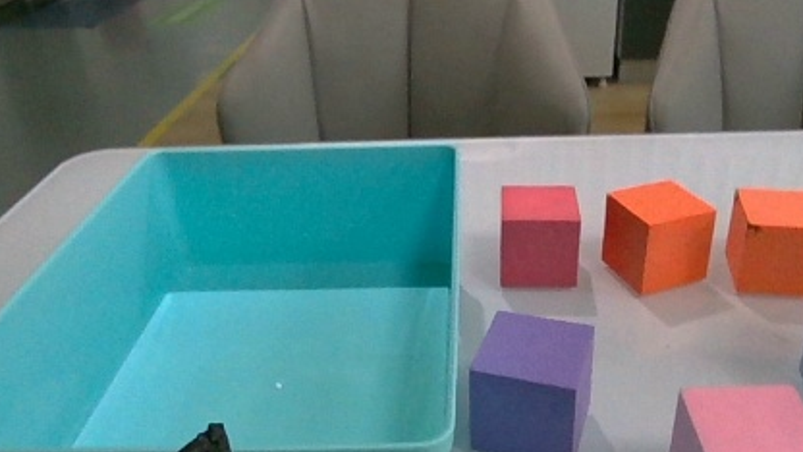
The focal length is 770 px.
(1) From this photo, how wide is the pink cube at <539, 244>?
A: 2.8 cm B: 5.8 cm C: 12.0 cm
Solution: B
